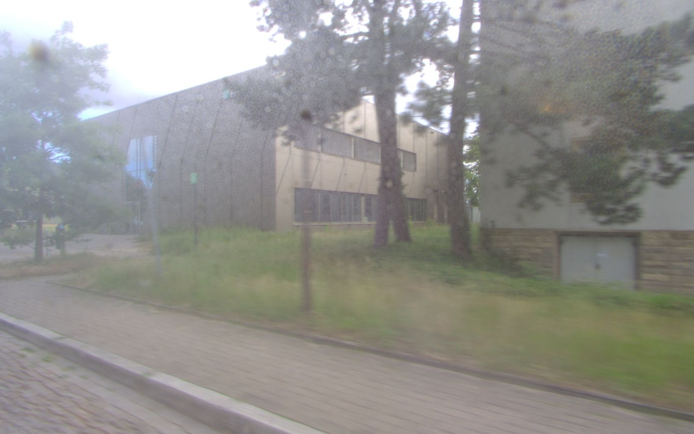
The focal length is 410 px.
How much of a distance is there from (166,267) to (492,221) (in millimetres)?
12718

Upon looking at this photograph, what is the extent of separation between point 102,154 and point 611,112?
14022 millimetres

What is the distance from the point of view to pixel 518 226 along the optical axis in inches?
635

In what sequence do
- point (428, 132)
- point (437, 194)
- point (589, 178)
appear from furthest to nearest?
point (437, 194) → point (589, 178) → point (428, 132)

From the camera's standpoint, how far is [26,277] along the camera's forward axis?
1036 cm

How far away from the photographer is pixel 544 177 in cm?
954

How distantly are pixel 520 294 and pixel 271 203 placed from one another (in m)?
18.8

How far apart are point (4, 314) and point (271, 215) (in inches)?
698

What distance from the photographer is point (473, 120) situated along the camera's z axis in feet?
23.9

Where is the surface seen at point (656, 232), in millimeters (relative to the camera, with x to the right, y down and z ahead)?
(10259, 497, 13567)

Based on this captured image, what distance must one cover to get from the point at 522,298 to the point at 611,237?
1055 cm

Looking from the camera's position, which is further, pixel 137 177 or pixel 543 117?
pixel 137 177

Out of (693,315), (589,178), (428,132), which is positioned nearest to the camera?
(693,315)

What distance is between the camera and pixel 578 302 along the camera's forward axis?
580 cm

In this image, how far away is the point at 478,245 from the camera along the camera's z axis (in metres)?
20.1

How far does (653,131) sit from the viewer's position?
9469 millimetres

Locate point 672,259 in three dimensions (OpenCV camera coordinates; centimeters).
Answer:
(1061, 134, 1331)

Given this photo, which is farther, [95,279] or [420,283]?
[95,279]

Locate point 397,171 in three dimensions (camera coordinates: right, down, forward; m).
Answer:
(1.97, -1.70, 16.03)

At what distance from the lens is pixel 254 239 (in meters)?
20.3

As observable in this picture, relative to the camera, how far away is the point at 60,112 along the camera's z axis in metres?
13.4

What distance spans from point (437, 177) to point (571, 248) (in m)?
27.7

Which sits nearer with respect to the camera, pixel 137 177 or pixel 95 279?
pixel 95 279
